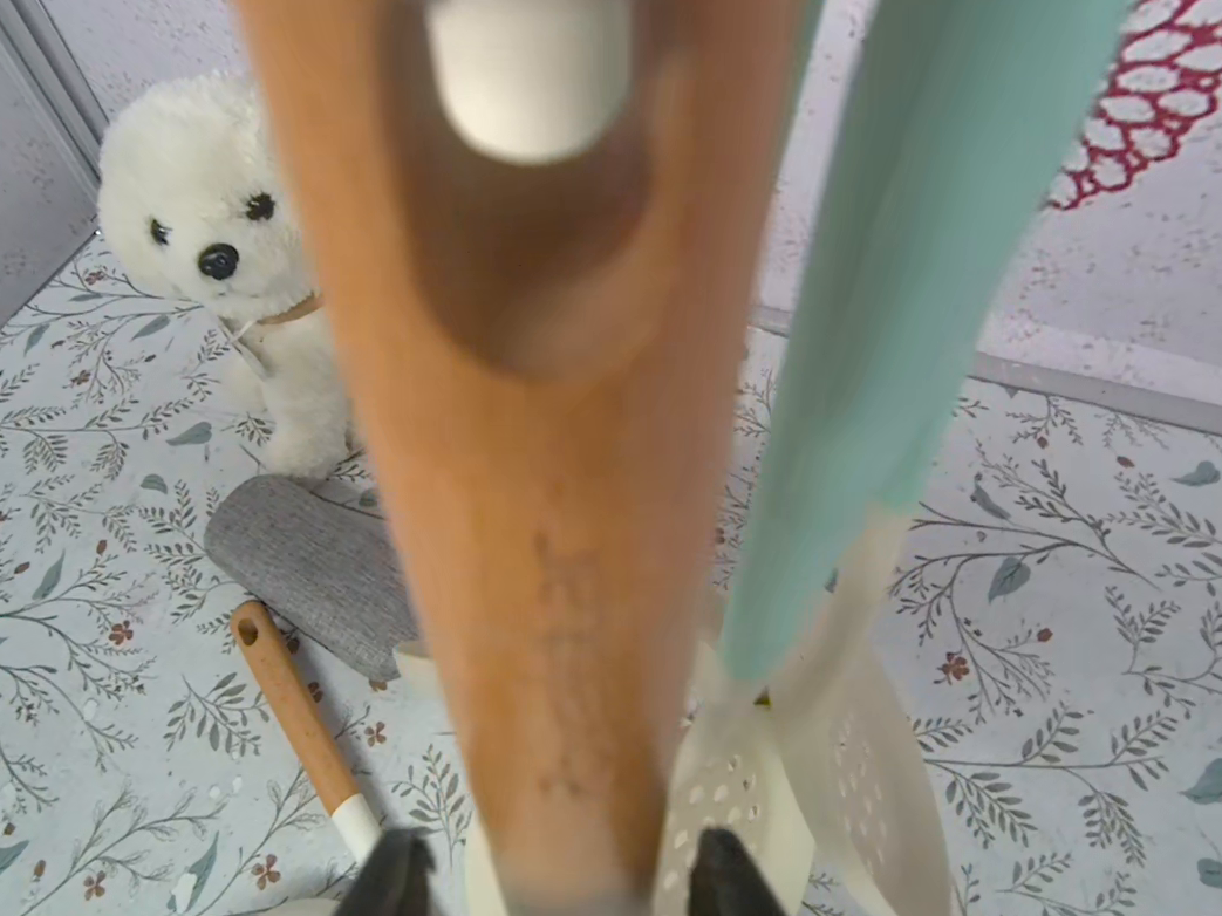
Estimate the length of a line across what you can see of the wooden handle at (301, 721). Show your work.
Real size ≈ 11.8 cm
Opposite edges: (243, 606), (342, 802)
Size in the image = √((342 − 243)² + (802 − 606)²) = 220 px
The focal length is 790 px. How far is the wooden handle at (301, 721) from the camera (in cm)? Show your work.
Depth = focal length × real size ÷ size in the image = 790 × 11.8 ÷ 220 = 42.4 cm
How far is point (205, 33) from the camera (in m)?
0.600
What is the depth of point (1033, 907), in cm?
34.7
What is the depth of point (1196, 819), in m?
0.359
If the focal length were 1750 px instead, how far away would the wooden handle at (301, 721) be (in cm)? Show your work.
Depth = focal length × real size ÷ size in the image = 1750 × 11.8 ÷ 220 = 93.9 cm
